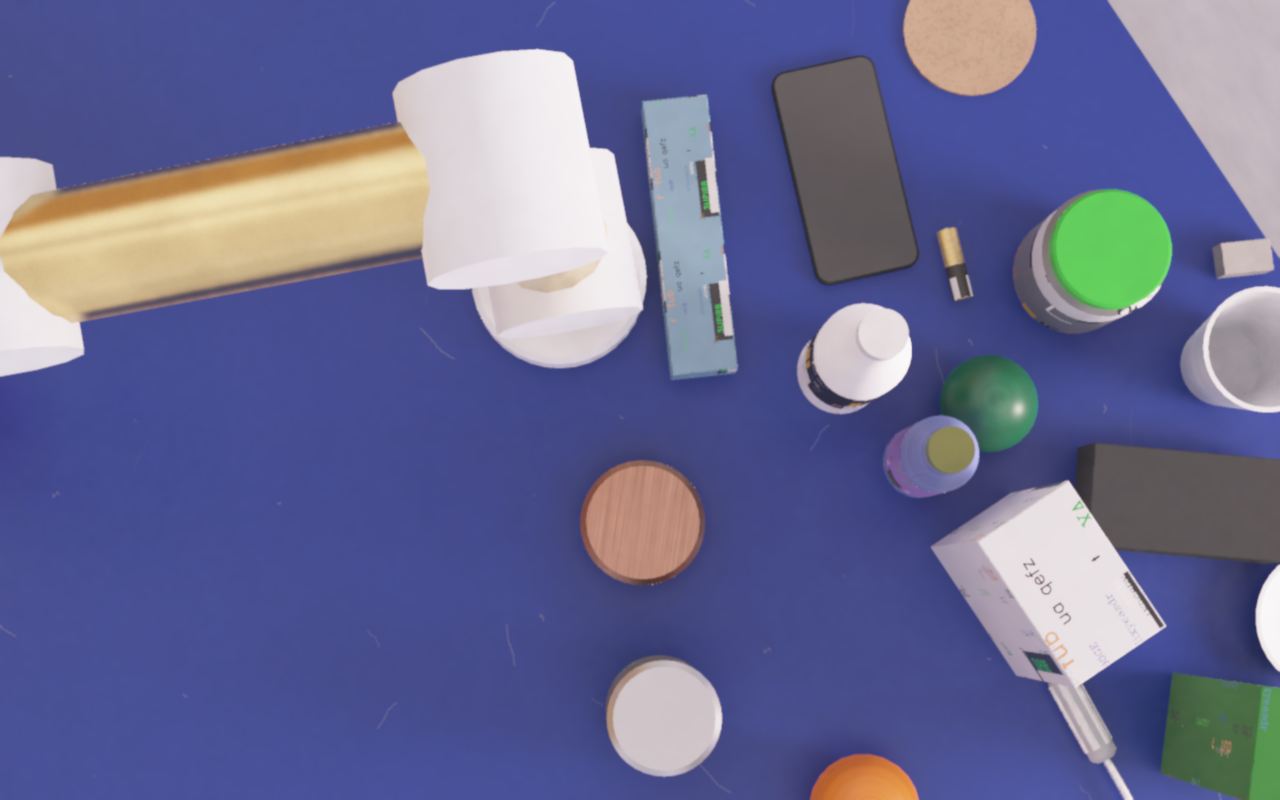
Q1. How much distance separates the camera from the bottle at (x=854, y=358) in m? Use a full sentence.
A1. Measured from the camera, the bottle at (x=854, y=358) is 1.36 metres away.

Q2. For this image, determine the depth of the surface at (x=713, y=344). I need it in m. Use a full sentence.
A2. In camera coordinates, the surface at (x=713, y=344) has a depth of 1.50 metres.

Q3. For this image, determine the depth of the can at (x=662, y=715). I need it in m. Use a full sentence.
A3. In camera coordinates, the can at (x=662, y=715) has a depth of 1.41 metres.

